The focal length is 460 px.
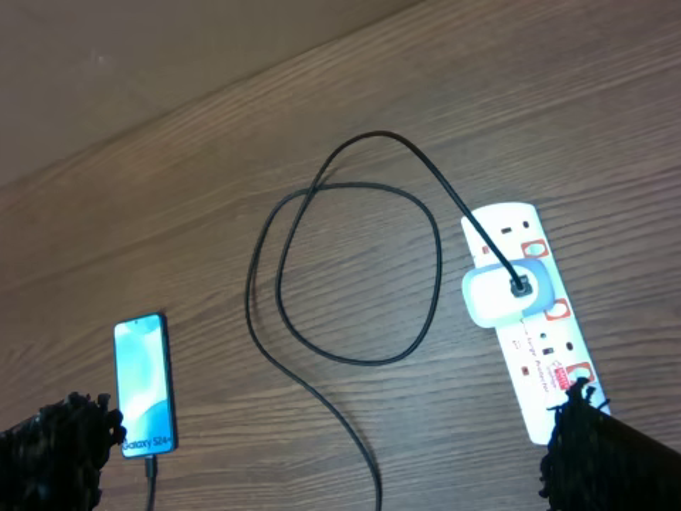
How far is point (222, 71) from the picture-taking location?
55.6cm

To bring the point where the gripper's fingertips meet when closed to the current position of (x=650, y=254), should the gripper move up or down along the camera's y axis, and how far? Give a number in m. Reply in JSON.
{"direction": "up", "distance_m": 0.035}

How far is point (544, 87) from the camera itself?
44.9 centimetres

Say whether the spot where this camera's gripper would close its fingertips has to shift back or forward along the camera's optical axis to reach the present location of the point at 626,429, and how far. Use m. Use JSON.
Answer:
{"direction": "back", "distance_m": 0.017}

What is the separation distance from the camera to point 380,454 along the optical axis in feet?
1.445

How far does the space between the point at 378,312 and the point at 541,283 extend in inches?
6.33

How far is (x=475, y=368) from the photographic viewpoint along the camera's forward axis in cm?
42.6

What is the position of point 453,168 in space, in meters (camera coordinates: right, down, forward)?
(0.114, -0.088, 0.465)

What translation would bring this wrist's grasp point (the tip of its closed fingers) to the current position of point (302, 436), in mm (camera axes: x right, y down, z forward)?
(-37, 150, 374)

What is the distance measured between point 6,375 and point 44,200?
0.250 meters

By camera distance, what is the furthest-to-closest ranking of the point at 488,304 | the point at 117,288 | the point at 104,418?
the point at 117,288 > the point at 488,304 > the point at 104,418

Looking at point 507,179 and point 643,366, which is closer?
point 643,366

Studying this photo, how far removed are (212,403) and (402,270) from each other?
25.8cm

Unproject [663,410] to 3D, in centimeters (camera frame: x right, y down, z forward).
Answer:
(26.0, 12.5, 37.2)

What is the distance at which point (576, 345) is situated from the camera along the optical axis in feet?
1.247

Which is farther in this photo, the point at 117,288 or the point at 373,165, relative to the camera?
the point at 117,288

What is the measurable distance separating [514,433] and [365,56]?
1.375 feet

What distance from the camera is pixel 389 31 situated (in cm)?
51.6

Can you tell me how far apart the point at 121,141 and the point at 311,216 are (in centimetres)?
31.7

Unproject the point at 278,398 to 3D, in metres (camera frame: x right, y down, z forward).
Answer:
(-0.065, 0.150, 0.485)

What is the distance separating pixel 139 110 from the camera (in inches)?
23.35

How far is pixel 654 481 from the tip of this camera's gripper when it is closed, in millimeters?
55

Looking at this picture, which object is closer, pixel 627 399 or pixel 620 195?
pixel 627 399

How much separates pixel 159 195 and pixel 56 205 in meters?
0.186

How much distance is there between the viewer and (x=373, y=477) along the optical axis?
43.8 centimetres

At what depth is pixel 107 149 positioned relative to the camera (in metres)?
0.635

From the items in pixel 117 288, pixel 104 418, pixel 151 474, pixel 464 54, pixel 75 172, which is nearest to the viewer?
pixel 104 418
